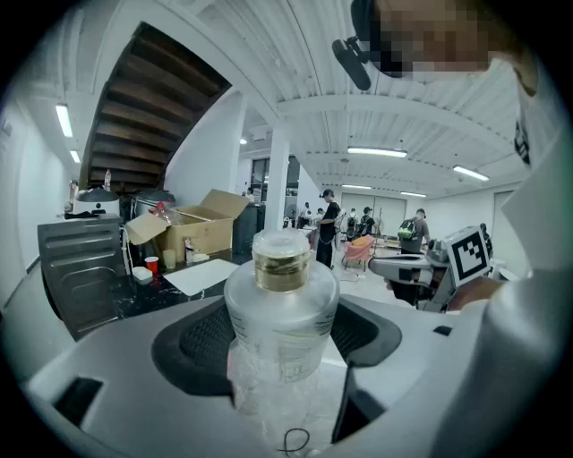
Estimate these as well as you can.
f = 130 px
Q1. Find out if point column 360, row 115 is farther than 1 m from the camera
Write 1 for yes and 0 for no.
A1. 1

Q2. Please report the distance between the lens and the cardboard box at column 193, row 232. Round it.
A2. 0.8 m

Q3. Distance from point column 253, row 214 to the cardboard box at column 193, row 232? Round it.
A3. 1.2 m

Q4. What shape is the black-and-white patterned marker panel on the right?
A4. The marker panel is roughly square.

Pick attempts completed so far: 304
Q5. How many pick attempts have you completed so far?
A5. I have completed 304 pick attempts so far.

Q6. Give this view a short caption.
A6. Clear bottle in a busy white workspace

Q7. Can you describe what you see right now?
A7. I see a clear bottle with a gold-coloured band close in front of me, with a cluttered dark table, a wooden staircase and several people standing in a bright white room behind it.

